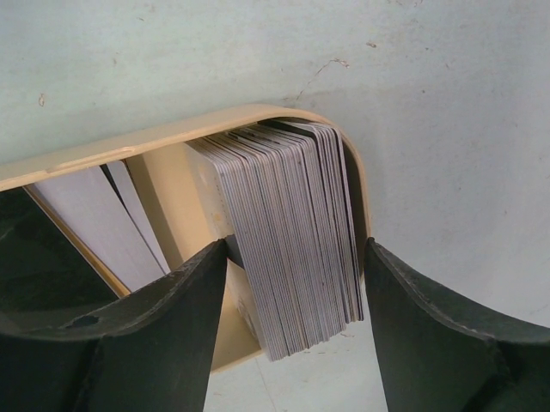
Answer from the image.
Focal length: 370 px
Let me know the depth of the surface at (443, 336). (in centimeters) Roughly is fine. 7
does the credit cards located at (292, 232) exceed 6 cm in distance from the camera yes
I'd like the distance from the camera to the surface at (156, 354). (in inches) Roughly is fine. 3
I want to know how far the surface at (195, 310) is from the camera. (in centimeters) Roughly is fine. 10
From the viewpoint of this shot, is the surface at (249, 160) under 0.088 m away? no
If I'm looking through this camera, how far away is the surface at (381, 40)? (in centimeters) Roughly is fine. 18
